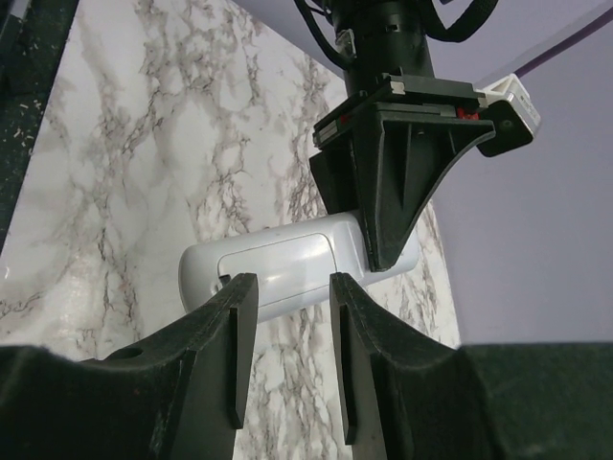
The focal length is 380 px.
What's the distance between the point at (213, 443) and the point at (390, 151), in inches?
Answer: 6.7 in
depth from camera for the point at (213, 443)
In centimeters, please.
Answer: 8.0 cm
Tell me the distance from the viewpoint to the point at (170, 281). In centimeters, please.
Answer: 36.5 cm
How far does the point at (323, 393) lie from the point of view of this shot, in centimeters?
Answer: 44.8 cm
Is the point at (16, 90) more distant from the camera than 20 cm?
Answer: yes
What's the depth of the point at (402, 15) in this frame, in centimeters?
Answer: 22.3 cm
